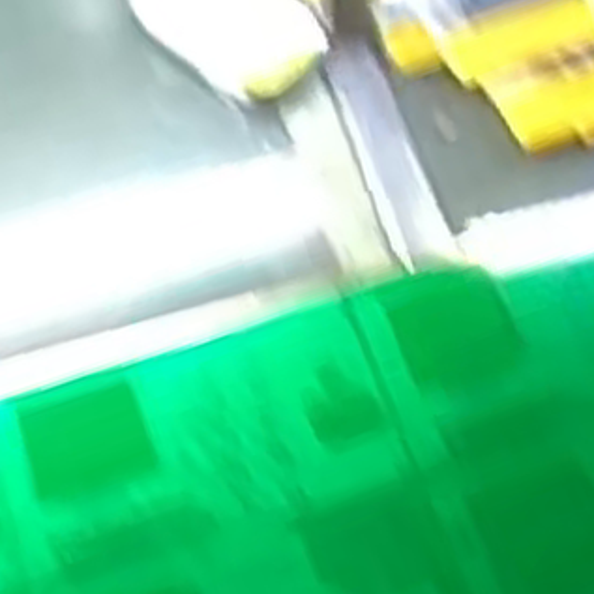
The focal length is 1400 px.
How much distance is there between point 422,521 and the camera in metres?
0.687

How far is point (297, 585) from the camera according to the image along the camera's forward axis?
0.671 metres

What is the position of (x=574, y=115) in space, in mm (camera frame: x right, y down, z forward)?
(157, -103, 800)

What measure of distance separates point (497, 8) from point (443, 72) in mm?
50

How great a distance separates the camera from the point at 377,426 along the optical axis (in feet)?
2.339

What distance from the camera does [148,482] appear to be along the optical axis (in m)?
0.692

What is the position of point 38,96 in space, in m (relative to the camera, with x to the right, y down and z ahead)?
(-0.149, -0.115, 0.807)

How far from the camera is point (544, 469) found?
27.58 inches

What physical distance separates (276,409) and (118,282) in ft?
0.358

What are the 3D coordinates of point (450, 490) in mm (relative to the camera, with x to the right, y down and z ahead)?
(77, 96, 696)

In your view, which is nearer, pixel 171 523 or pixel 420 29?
pixel 171 523

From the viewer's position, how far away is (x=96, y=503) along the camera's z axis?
0.684 m

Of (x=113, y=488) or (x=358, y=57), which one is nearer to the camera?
(x=113, y=488)

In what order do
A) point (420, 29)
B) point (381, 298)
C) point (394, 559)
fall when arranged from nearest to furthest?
point (394, 559) → point (381, 298) → point (420, 29)

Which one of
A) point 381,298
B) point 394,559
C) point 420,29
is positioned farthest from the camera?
point 420,29

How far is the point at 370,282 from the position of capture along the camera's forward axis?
76.3 cm

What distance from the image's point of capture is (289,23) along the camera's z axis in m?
0.812

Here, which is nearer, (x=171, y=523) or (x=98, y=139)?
(x=171, y=523)

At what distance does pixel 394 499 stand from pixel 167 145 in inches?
9.35

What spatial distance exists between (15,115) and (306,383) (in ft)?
0.771

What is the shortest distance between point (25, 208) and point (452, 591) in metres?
0.308

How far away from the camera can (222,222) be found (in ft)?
2.500

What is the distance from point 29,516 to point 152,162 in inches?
8.34
